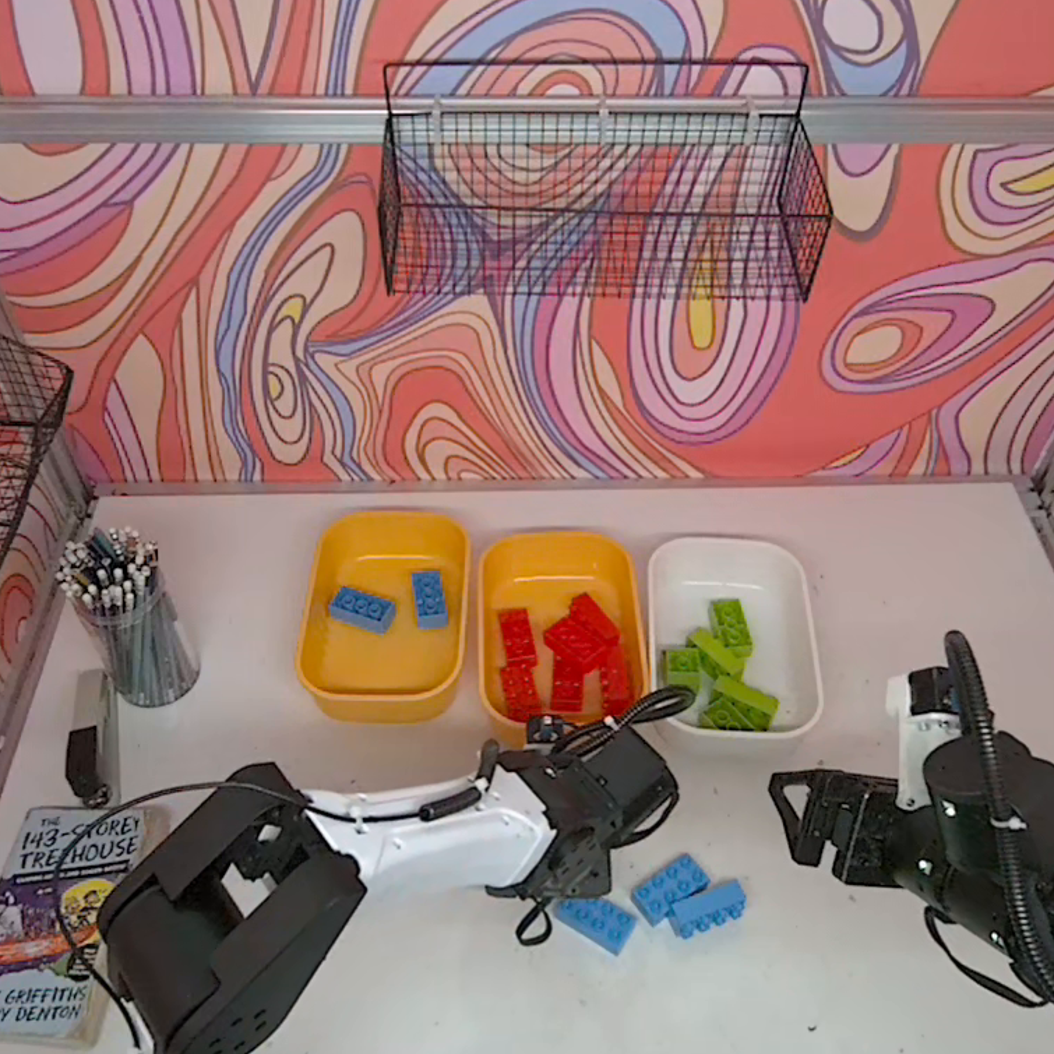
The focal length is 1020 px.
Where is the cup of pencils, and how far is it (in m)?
(112, 580), 0.915 m
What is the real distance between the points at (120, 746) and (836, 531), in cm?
82.9
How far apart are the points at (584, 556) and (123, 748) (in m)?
0.508
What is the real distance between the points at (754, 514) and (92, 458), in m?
0.806
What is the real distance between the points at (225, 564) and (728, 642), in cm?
62.3
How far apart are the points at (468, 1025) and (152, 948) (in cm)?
43.1
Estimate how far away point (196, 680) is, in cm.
105.8
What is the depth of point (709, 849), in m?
0.940
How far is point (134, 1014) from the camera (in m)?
0.525
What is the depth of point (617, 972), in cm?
87.6
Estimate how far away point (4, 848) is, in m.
0.928
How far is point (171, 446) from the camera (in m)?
1.238
